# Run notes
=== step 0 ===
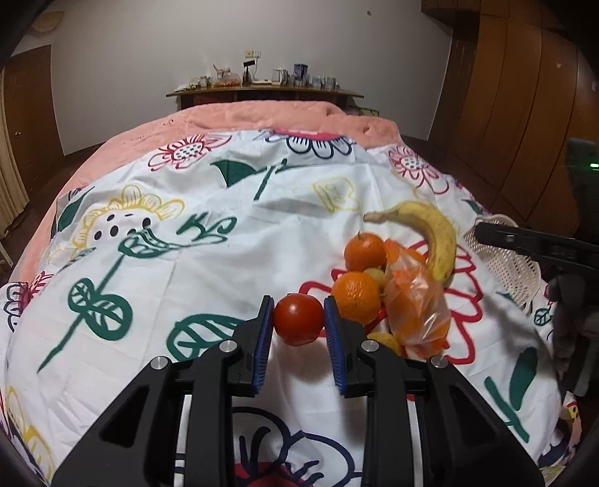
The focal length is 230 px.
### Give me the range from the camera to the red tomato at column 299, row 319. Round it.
The camera is 4in from the red tomato at column 299, row 319.

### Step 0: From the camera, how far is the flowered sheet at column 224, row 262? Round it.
7in.

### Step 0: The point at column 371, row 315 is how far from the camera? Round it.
6in from the camera.

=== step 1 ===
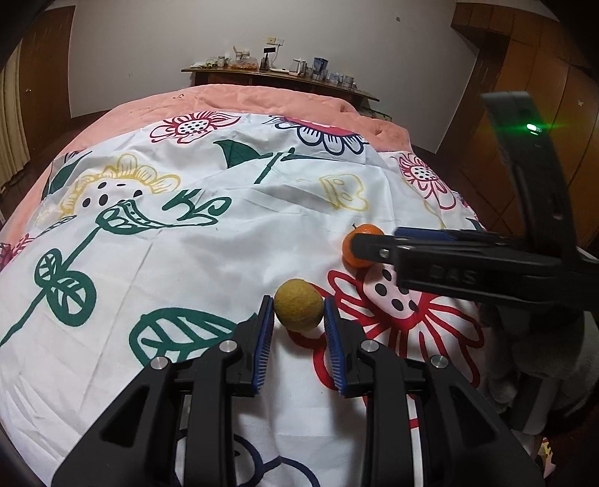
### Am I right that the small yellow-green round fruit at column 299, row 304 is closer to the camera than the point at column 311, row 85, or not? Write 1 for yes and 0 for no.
1

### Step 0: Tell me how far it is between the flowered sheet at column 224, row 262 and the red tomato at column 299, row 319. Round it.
roughly 3in

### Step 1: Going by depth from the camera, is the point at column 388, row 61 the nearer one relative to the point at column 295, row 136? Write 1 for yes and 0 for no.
0

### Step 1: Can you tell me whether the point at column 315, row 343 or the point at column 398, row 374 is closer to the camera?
The point at column 398, row 374 sits closer.

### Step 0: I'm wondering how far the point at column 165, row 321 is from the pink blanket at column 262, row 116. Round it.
roughly 33in

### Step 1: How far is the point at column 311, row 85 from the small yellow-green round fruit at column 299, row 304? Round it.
About 95in apart.

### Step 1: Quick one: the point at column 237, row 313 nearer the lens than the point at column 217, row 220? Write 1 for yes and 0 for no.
1

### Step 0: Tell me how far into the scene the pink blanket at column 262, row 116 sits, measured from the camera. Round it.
Its depth is about 30in.

